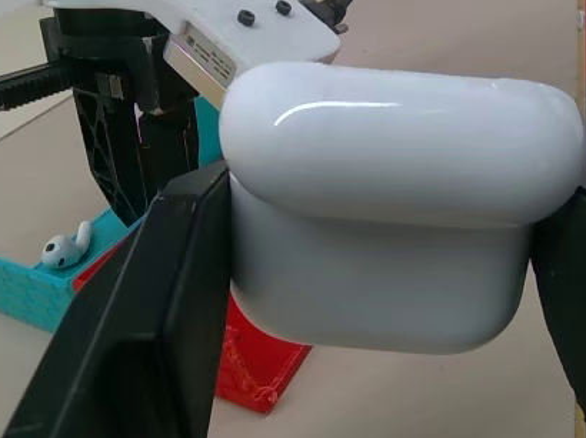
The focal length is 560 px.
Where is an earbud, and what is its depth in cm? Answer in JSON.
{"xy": [63, 251], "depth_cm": 24.2}
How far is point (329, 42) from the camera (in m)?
0.180
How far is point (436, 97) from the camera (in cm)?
7.5
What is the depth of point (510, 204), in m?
0.074
